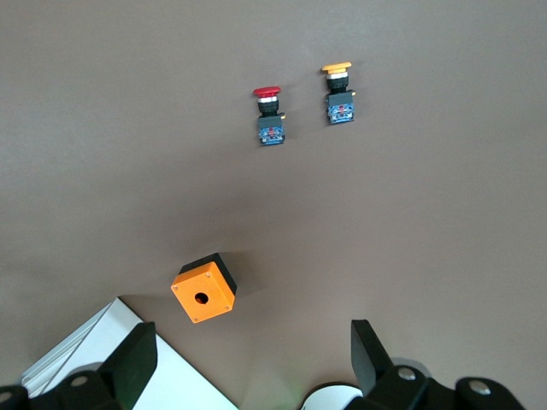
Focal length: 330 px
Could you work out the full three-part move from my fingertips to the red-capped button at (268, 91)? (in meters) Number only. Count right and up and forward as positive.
0.005, 0.180, 0.303
